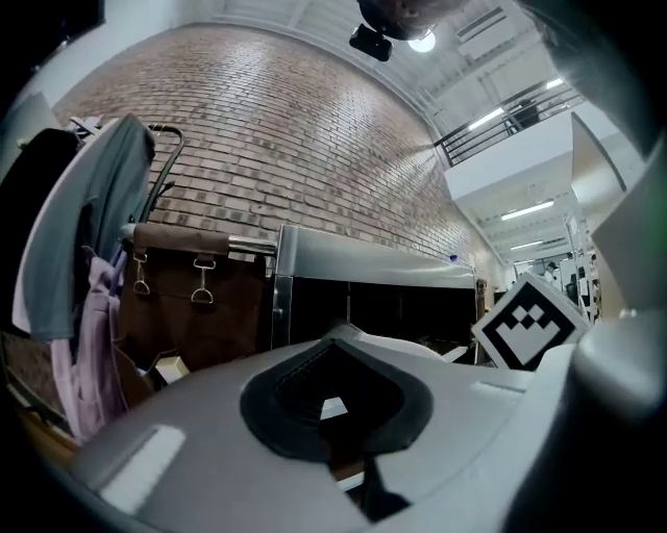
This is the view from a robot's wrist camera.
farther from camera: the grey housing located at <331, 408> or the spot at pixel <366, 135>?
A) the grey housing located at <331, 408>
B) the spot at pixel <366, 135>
B
